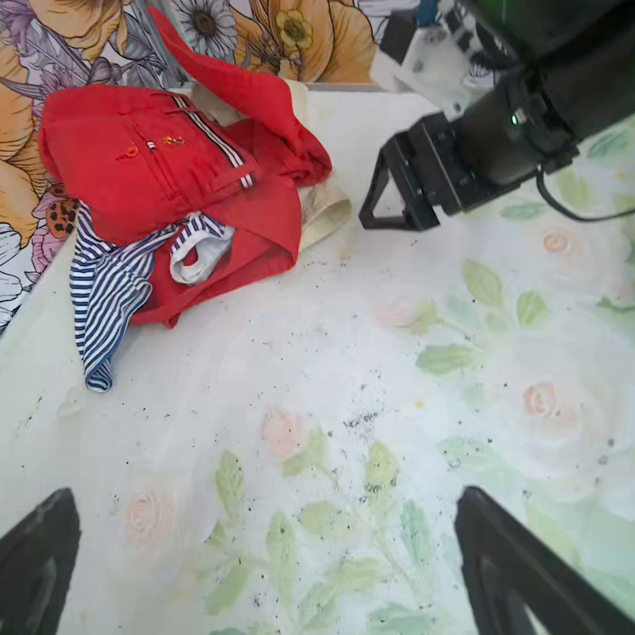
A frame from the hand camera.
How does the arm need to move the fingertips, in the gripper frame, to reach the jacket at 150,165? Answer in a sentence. The jacket at 150,165 is 12.2 centimetres to the left, 1.8 centimetres up and 36.7 centimetres forward.
